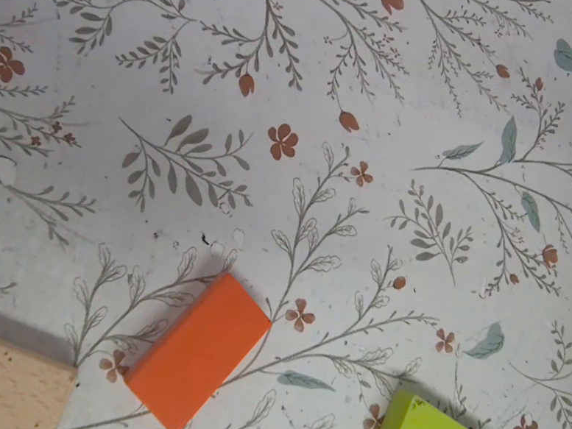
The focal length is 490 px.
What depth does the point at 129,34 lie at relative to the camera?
0.225 m

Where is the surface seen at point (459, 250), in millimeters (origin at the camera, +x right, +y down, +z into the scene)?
(93, 19, 279)

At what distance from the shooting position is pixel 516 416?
27.9 centimetres

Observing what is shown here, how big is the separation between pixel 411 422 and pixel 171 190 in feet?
0.495

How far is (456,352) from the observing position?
10.61 inches

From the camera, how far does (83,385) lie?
198 millimetres

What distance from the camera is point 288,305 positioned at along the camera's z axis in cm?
23.7

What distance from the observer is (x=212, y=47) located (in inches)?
9.43

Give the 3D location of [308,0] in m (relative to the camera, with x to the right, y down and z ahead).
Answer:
(0.010, -0.104, 0.264)

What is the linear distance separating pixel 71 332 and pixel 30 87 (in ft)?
0.322

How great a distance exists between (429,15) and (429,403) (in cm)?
19.7

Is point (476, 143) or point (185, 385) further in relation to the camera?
point (476, 143)

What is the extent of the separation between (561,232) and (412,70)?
0.129 meters

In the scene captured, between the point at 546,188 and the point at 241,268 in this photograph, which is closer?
the point at 241,268

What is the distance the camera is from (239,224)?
233 millimetres

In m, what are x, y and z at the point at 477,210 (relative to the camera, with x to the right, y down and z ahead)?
(0.105, -0.002, 0.288)

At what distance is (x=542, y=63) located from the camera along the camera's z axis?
1.056 feet

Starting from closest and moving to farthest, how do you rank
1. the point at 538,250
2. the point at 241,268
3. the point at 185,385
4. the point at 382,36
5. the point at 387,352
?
the point at 185,385 → the point at 241,268 → the point at 387,352 → the point at 382,36 → the point at 538,250

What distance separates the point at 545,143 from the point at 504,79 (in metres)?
0.044

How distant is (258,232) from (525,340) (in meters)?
0.166

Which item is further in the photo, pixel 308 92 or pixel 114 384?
pixel 308 92

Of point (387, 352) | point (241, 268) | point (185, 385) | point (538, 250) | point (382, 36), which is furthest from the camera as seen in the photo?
point (538, 250)

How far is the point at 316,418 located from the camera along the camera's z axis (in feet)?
0.771
